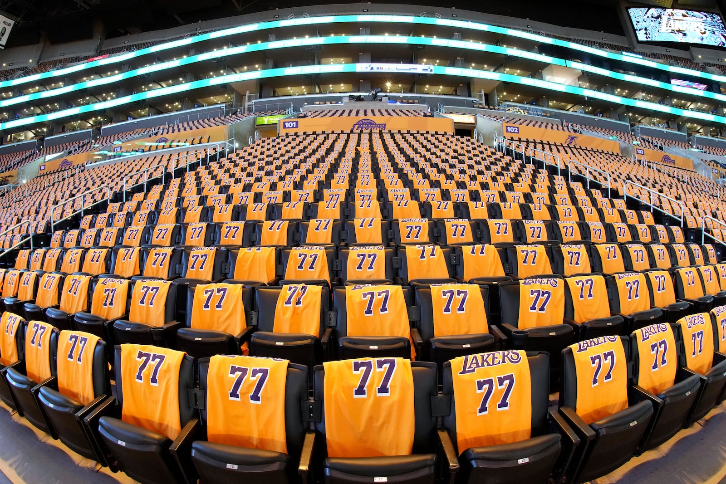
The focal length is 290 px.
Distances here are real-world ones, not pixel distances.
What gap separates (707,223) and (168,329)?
28.7ft

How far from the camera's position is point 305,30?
78.6 ft

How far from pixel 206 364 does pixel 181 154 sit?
13.5 metres

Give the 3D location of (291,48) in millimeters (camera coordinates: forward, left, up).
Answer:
(22703, 5548, 15007)

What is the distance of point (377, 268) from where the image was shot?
2.95 m

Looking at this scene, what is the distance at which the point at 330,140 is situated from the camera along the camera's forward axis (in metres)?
12.7

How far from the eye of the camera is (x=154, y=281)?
255 cm

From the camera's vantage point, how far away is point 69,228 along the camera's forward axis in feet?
20.2

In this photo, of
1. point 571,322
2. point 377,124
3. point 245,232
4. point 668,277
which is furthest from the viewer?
point 377,124

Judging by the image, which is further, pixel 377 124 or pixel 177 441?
pixel 377 124

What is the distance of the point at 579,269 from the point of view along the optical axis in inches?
128

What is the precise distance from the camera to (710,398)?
1811mm

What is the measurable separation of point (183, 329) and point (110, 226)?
186 inches

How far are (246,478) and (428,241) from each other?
313 centimetres

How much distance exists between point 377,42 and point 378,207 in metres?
22.8

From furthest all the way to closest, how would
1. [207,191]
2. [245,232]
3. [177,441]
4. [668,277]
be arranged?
[207,191] → [245,232] → [668,277] → [177,441]

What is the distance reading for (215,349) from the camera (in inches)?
76.5

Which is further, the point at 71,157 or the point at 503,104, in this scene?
the point at 503,104

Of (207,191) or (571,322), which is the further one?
(207,191)

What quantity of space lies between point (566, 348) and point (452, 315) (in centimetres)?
75

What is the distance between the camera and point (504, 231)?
4.01m

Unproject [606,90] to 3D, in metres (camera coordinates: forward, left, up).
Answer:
(25.95, -21.60, 13.49)

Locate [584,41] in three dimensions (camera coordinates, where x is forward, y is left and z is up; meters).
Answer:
(26.52, -20.10, 18.18)
